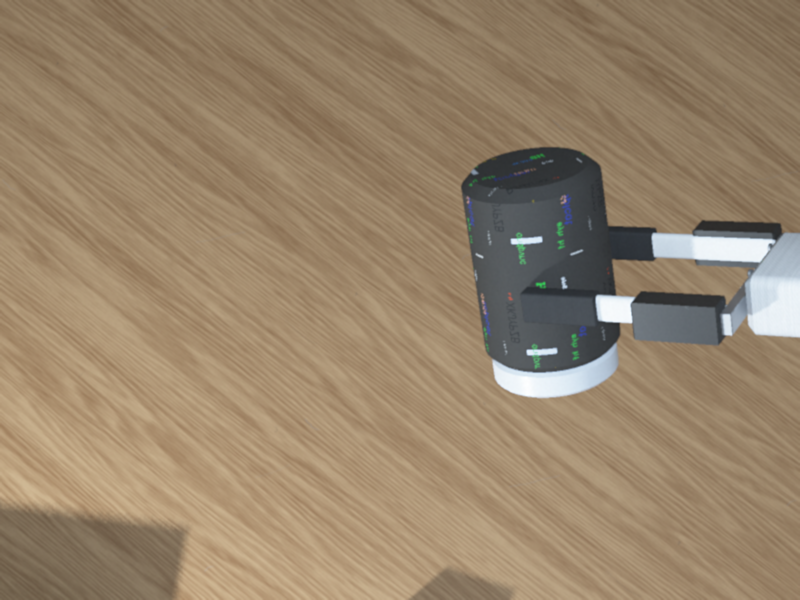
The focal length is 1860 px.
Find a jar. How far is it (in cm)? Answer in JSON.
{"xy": [543, 246], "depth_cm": 97.8}
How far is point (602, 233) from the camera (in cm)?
99.7
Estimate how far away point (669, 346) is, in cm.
131.1
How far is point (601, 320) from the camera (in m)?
0.97
